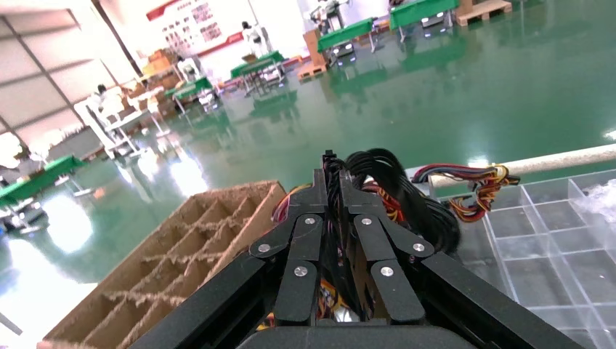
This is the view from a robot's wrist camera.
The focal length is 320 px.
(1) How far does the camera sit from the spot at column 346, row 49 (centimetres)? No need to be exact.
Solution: The spot at column 346, row 49 is at a depth of 790 cm.
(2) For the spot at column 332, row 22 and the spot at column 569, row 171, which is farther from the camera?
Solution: Looking at the spot at column 332, row 22 and the spot at column 569, row 171, the one further back is the spot at column 332, row 22.
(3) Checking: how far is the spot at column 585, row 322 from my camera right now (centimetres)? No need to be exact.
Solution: The depth of the spot at column 585, row 322 is 38 cm.
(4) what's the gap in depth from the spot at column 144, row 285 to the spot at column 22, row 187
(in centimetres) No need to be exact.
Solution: Depth-wise, the spot at column 22, row 187 exceeds the spot at column 144, row 285 by 437 cm.
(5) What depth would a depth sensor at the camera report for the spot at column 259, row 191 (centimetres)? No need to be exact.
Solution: Along the camera's viewing axis, the spot at column 259, row 191 is 67 cm out.
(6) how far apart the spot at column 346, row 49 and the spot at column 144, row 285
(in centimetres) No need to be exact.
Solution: The spot at column 346, row 49 and the spot at column 144, row 285 are 818 cm apart.
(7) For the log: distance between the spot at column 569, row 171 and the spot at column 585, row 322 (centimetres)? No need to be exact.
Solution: Measured point to point, the spot at column 569, row 171 and the spot at column 585, row 322 are 29 cm apart.
